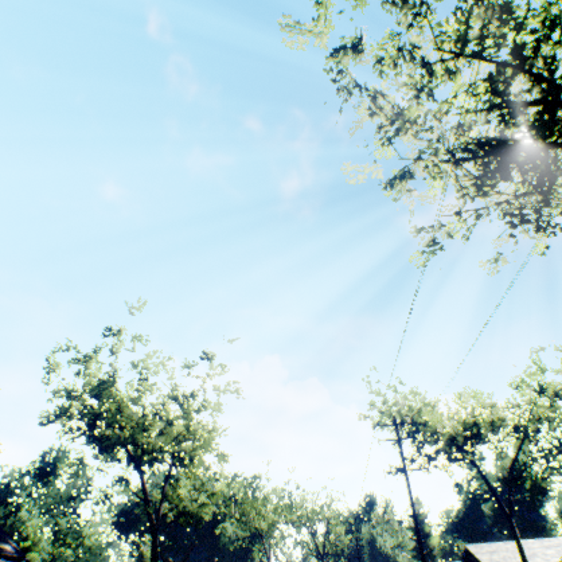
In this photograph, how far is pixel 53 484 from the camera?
248 feet

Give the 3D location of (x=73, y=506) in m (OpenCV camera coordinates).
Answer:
(-36.96, 40.57, 76.35)

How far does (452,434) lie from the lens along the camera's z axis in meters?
30.6

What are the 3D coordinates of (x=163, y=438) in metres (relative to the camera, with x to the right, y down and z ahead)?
(-8.68, 11.88, 31.82)

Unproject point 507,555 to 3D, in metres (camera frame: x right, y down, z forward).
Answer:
(18.44, 22.38, 33.30)

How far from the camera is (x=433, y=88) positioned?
11499 mm

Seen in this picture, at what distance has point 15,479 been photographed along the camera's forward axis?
75.2 meters

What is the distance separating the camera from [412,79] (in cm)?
1085

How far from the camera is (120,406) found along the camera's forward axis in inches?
1262

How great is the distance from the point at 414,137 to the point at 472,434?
2897 cm

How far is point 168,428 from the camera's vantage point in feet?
114

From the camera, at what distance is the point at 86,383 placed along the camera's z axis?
33.1 metres

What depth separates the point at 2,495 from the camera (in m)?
73.5
